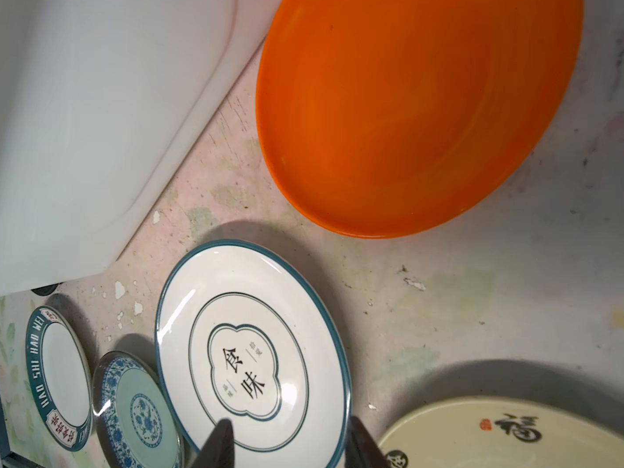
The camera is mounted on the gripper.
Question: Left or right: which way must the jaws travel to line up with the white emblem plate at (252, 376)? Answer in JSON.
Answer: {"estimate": "left"}

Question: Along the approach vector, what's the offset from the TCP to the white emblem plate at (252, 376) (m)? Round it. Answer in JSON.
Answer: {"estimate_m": 0.11}

